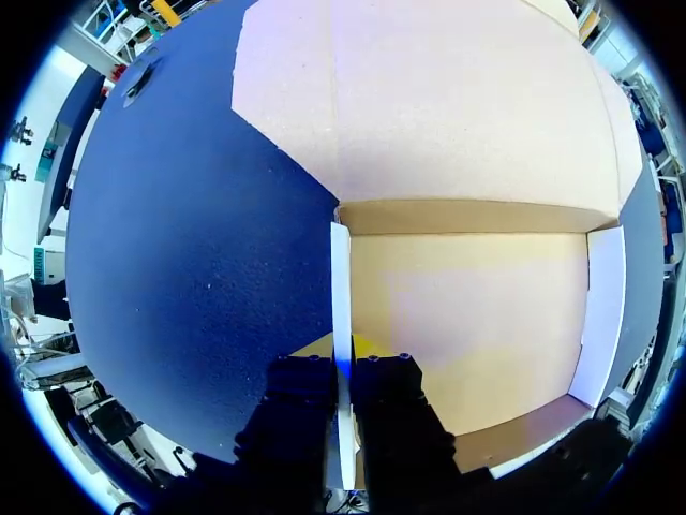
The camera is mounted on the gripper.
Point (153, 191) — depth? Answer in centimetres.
Approx. 13.2 centimetres
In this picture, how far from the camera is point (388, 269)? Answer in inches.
Approx. 4.4 inches
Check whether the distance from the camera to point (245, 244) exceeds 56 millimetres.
Yes
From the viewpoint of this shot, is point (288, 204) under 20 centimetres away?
Yes
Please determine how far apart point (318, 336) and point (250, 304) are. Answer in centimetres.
Approx. 4.3 centimetres
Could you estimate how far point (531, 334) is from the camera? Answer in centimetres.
Approx. 10.3 centimetres
